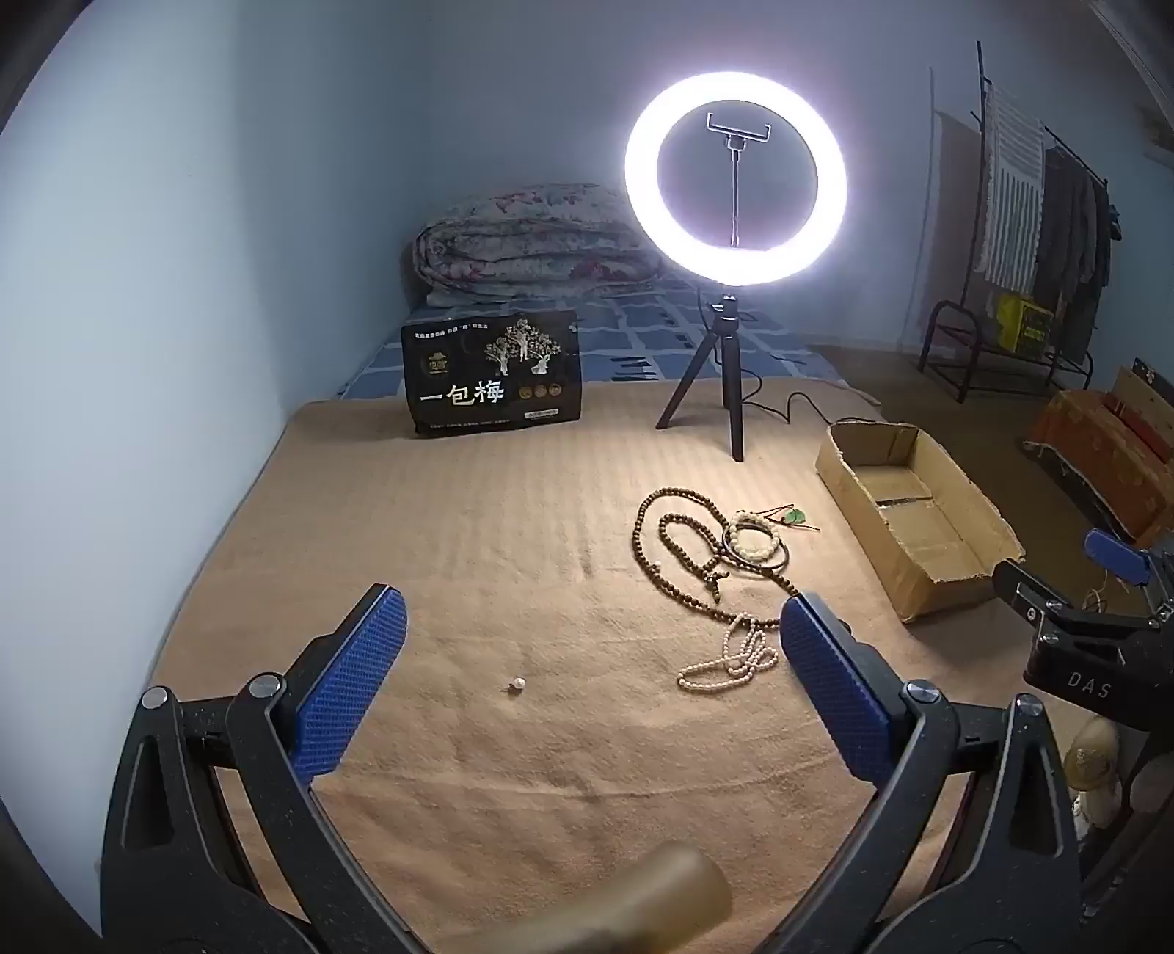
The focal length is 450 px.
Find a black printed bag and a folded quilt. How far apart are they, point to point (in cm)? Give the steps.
Black printed bag: pixel (491, 374), depth ~ 57.8 cm
Folded quilt: pixel (529, 243), depth ~ 112.1 cm
Gap in the image plane ~ 48.2 cm
Depth gap = 112.1 - 57.8 = 54.3 cm
Total distance = sqrt(gap in the image plane**2 + depth gap**2) = sqrt(48.2**2 + 54.3**2) = 72.6 cm
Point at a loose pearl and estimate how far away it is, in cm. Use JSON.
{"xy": [519, 686], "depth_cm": 30.9}
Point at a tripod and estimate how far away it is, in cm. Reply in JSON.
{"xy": [734, 183], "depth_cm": 41.2}
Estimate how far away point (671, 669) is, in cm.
32.1
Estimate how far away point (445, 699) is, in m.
0.295
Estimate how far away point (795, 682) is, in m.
0.300
